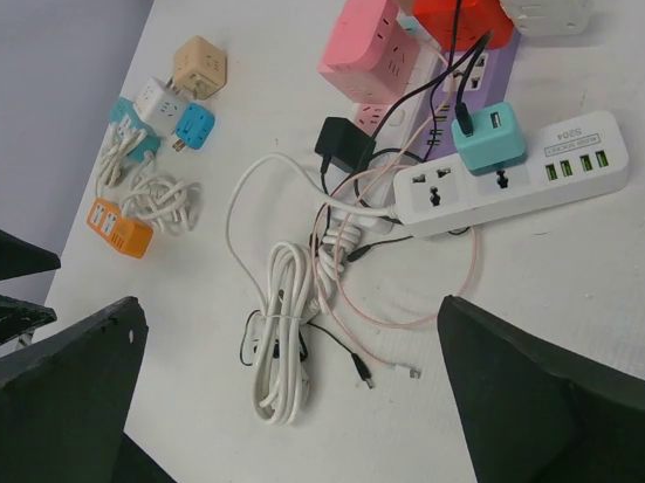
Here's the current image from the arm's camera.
Vertical direction in the photo, the black plug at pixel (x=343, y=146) to the red cube adapter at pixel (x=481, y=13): up.
The black plug is, relative to the gripper in this image, on the right.
The side of the image the black plug must move toward to reach the red cube adapter is the right.
To align with the gripper, the purple USB strip must be shifted in the image frame to the left.
